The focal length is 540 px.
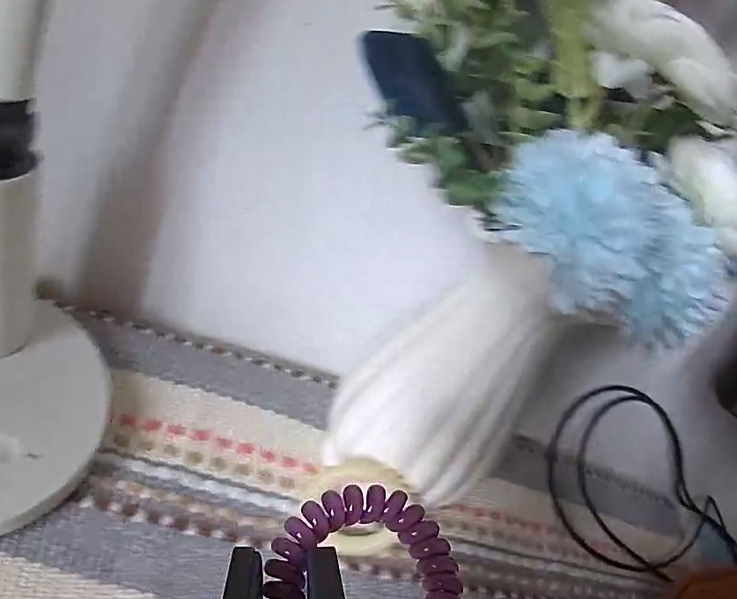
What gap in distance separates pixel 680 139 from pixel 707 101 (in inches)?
1.45

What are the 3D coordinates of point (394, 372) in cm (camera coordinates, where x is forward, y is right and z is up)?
(25.0, 1.2, -3.3)

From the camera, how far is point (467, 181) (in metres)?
0.194

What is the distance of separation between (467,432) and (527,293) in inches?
2.86

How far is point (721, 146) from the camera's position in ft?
0.631

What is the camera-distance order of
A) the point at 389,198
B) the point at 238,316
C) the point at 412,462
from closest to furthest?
the point at 412,462, the point at 389,198, the point at 238,316

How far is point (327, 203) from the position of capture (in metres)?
0.302

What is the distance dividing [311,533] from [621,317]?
139mm

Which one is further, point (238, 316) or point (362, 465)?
point (238, 316)

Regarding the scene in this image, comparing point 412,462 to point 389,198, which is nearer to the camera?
point 412,462

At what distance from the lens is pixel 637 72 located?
173 mm

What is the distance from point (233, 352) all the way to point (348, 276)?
0.088 metres

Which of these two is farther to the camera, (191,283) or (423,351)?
(191,283)

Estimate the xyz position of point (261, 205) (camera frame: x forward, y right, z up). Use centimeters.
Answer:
(30.0, -5.8, 5.4)

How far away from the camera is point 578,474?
1.348 ft

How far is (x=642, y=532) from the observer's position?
15.72 inches

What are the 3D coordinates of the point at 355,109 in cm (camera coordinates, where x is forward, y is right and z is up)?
(27.4, -0.4, 10.0)

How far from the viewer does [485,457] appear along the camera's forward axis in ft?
0.829

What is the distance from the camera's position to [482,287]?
0.744 feet

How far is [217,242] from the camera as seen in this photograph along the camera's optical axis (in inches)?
12.20

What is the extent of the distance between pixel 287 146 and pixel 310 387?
0.152m

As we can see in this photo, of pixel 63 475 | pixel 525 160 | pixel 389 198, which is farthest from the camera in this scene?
pixel 389 198

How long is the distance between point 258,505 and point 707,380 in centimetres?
37.4
